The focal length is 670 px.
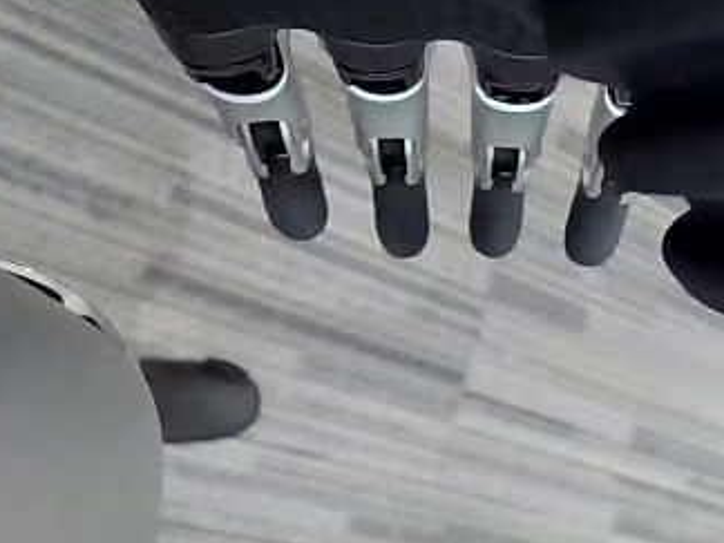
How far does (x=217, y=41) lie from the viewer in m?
0.107

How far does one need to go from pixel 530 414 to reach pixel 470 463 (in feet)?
0.275

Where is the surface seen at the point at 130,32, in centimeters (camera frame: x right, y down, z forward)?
(-17.2, -17.7, 59.1)

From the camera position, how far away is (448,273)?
64.9 cm

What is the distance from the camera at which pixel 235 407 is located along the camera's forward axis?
0.557 m

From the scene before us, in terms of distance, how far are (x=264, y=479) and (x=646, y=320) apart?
44.7 cm

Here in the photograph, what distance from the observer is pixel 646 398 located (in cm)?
70.4

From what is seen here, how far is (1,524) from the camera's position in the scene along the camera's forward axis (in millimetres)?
129

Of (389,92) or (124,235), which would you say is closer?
(389,92)

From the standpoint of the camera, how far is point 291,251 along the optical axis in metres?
0.602

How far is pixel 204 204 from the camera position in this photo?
58.4 centimetres

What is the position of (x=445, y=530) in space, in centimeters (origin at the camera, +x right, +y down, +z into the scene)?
(7.7, 24.3, 60.2)

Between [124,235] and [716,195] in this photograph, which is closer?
[716,195]

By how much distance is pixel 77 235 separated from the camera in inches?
21.61

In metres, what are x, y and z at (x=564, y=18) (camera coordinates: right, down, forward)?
(0.021, -0.026, 0.074)

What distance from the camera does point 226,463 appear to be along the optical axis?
553 millimetres

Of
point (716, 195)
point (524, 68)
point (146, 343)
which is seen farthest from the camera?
point (146, 343)

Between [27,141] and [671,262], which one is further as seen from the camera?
[27,141]

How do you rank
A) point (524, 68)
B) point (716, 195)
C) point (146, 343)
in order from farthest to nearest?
point (146, 343) > point (524, 68) > point (716, 195)

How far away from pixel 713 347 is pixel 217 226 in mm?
566

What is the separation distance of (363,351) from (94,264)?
0.718 ft

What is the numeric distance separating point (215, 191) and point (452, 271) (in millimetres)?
220

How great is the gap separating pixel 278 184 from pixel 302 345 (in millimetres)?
425
